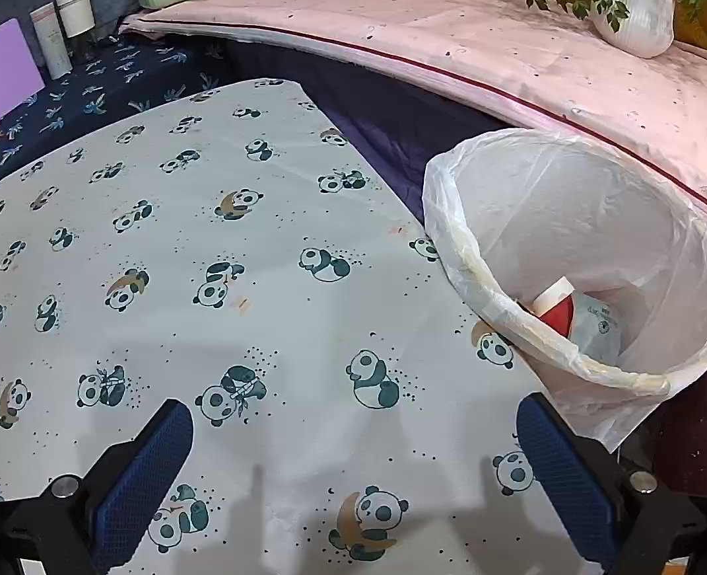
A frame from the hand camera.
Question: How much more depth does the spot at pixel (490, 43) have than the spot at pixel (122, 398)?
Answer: 245mm.

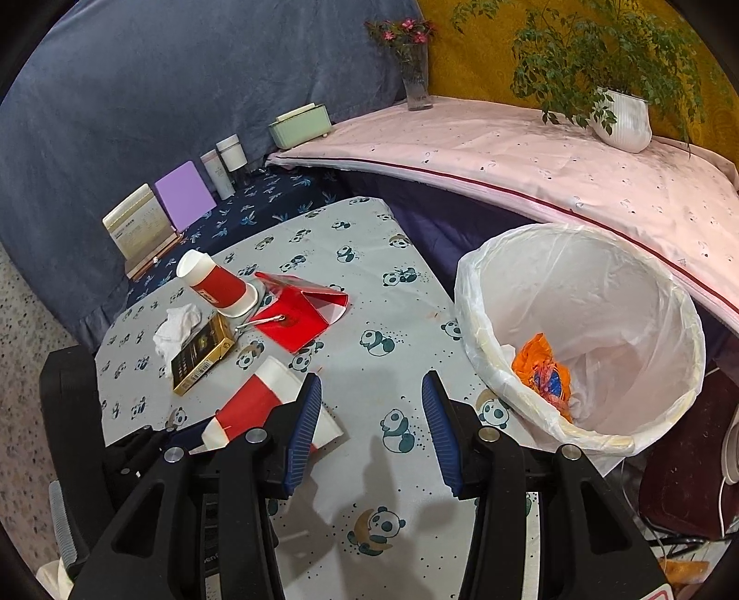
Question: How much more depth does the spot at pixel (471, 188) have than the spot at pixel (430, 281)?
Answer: 78mm.

